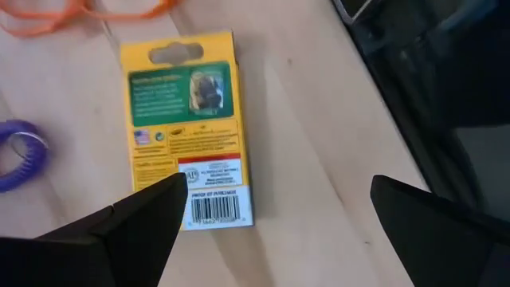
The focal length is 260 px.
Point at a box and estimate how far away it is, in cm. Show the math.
Location: (187, 126)
Edge pixels: (177, 38), (196, 228)
Apparent span = √((196 − 177)² + (228 − 38)²) = 191 px
Real span ≈ 11.4 cm
Distance = focal length × real span ÷ apparent span = 260 × 11.4 ÷ 191 = 15.5 cm
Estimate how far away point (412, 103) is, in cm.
15.8
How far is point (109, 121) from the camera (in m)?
0.17
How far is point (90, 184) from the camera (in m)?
0.17
